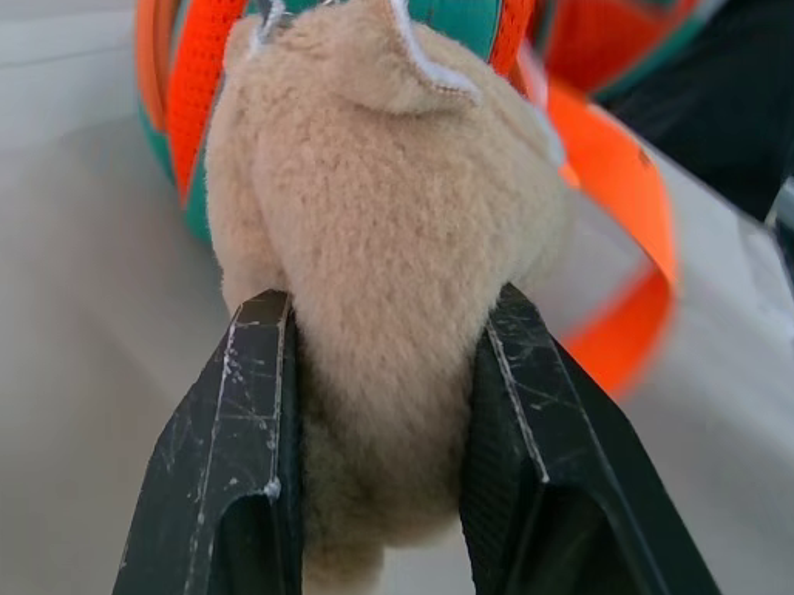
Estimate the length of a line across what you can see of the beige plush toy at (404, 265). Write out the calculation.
Physical size ~ 6.8 cm
Opposite edges: (331, 3), (460, 467)
Size in the image = sqrt((460 - 331)**2 + (467 - 3)**2) = 482 px
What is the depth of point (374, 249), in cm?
7.6
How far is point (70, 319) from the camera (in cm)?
15.2
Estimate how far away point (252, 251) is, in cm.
8.8
